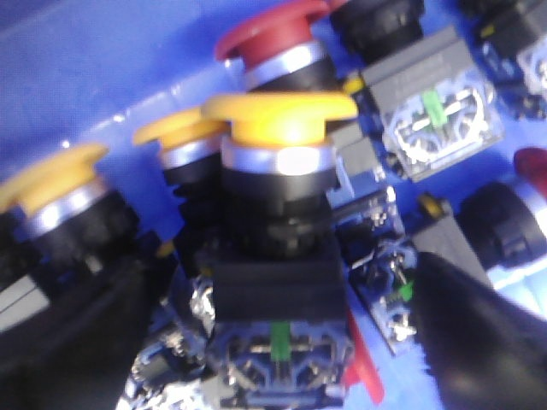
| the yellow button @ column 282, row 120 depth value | 9.2 centimetres |
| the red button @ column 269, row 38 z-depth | 12.1 centimetres |
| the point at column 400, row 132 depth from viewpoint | 13.2 centimetres |
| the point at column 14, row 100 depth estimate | 15.4 centimetres |
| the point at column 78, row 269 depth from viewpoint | 12.8 centimetres |
